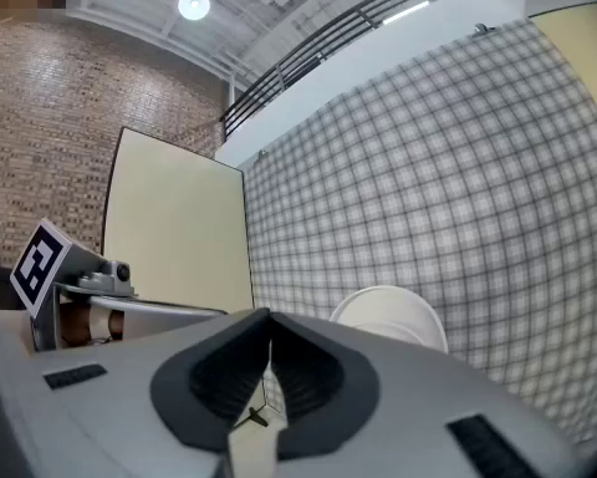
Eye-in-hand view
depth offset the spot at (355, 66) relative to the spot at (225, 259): 16.9 centimeters
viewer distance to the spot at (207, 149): 274.1 centimeters
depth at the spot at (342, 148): 77.9 centimeters
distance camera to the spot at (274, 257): 110.3 centimeters
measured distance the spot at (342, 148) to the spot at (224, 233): 84.0 centimeters
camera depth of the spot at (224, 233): 112.9 centimeters
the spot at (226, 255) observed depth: 112.6 centimeters
